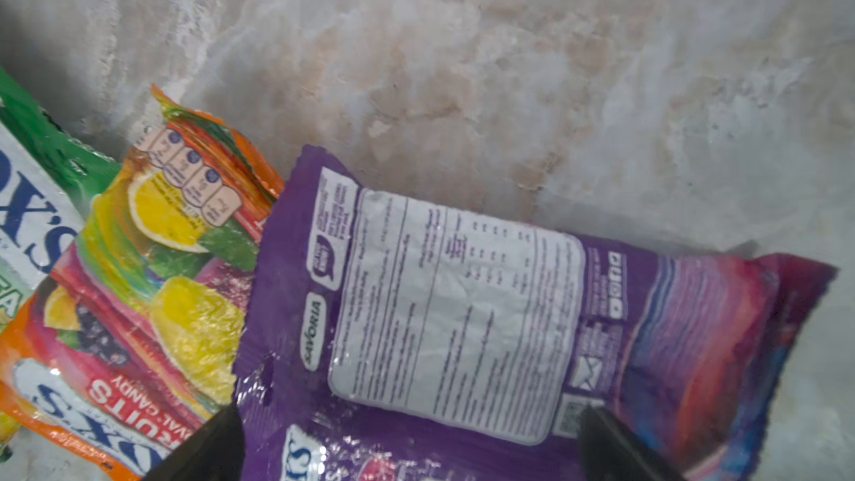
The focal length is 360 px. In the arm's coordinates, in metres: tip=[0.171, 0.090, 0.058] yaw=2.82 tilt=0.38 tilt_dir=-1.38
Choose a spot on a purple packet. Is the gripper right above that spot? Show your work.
Purple packet: at (454, 312)
Spot straight below the gripper: (411, 422)
Gap right in the picture ≈ 0.010 m
Gap up in the picture ≈ 0.029 m
Picture right, in the arm's axes = (cos(yaw), sin(yaw)) = (cos(2.82), sin(2.82)) = (-0.949, 0.316)
Picture up, in the arm's axes = (-sin(yaw), cos(yaw)) = (-0.316, -0.949)
Move = gap right * picture right + gap up * picture up = 0.010 * (-0.949, 0.316) + 0.029 * (-0.316, -0.949) = (-0.019, -0.024) m
Target = tip + move = (0.171, 0.090) + (-0.019, -0.024) = (0.152, 0.066) m
Length of the move = sqrt((-0.019)^2 + (-0.024)^2) = 0.031 m
Lined up (within 0.02 m)? 0.031 >= 0.02, so no
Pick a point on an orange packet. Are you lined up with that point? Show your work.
Orange packet: at (111, 344)
Spot straight below the gripper: (411, 422)
Gap right in the picture ≈ -0.107 m
Gap up in the picture ≈ 0.009 m
Picture right, in the arm's axes = (cos(yaw), sin(yaw)) = (cos(2.82), sin(2.82)) = (-0.949, 0.316)
Picture up, in the arm's axes = (-sin(yaw), cos(yaw)) = (-0.316, -0.949)
Move = gap right * picture right + gap up * picture up = -0.107 * (-0.949, 0.316) + 0.009 * (-0.316, -0.949) = (0.099, -0.042) m
Target = tip + move = (0.171, 0.090) + (0.099, -0.042) = (0.270, 0.048) m
Length of the move = sqrt(0.099^2 + (-0.042)^2) = 0.108 m
Lined up (within 0.02 m)? 0.108 >= 0.02, so no
